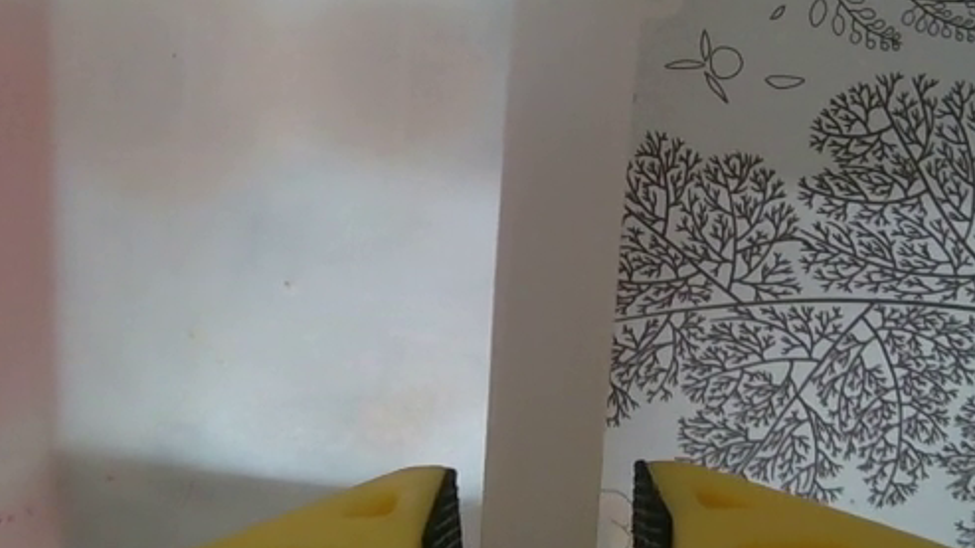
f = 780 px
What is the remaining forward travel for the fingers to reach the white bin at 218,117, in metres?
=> Roughly 0.069 metres.
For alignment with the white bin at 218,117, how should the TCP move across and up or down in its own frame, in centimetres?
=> Left 6.1 centimetres; up 2.5 centimetres.
